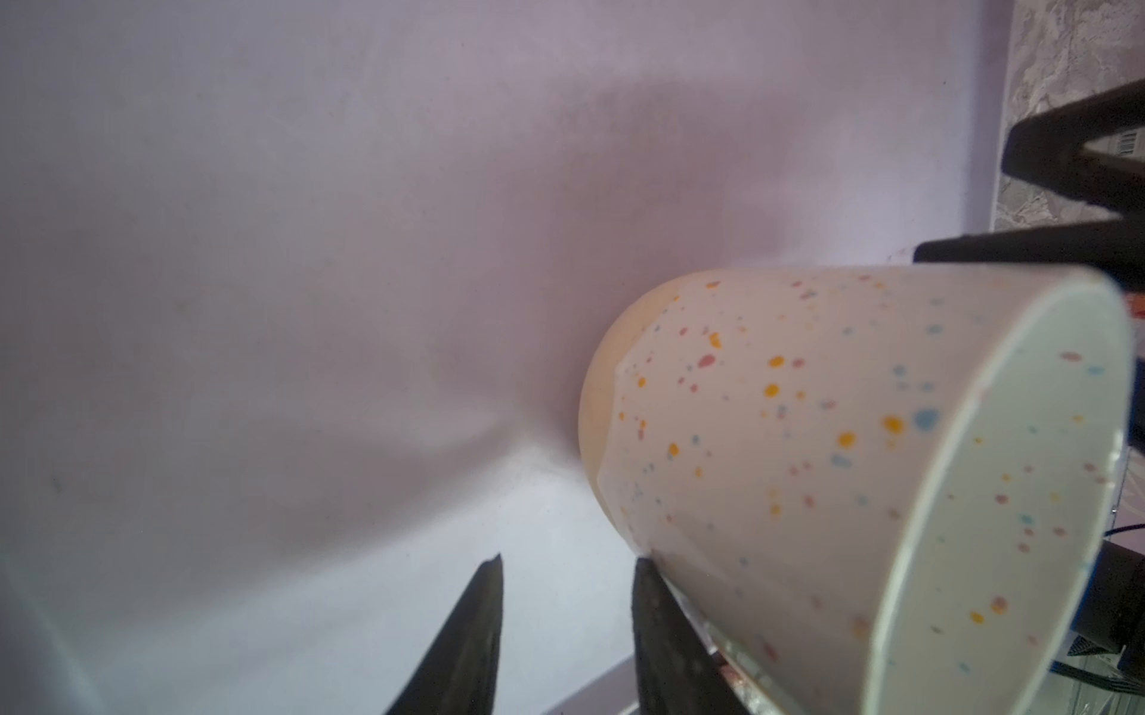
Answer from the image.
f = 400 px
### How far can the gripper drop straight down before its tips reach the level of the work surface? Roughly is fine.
approx. 4cm

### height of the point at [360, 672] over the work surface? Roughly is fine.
approx. 0cm

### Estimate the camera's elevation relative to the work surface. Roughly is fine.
approx. 11cm

